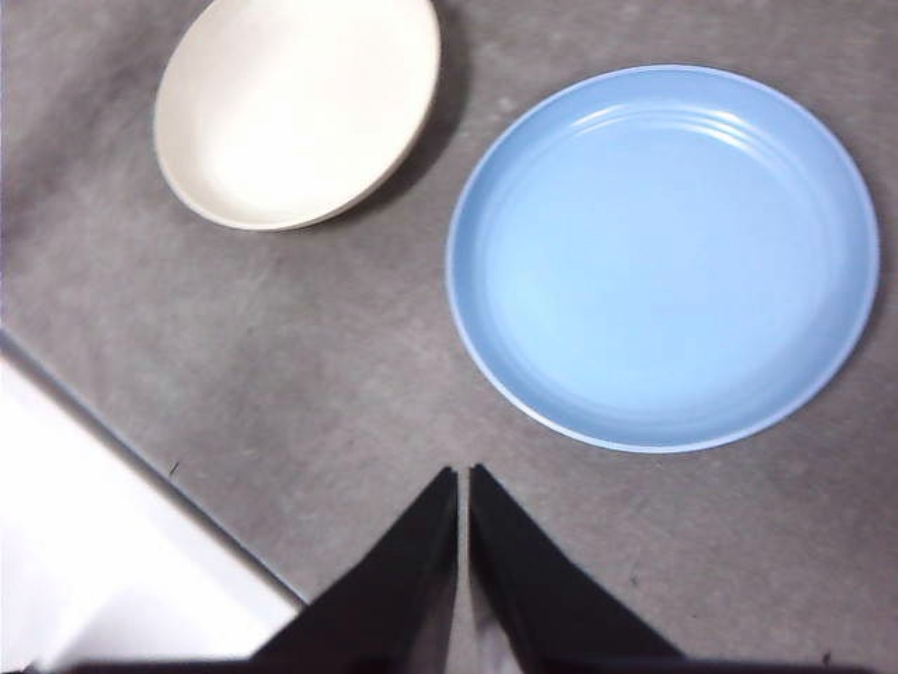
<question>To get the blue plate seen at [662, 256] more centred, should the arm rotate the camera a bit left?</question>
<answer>no</answer>
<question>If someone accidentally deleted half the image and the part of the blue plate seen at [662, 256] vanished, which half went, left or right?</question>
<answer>right</answer>
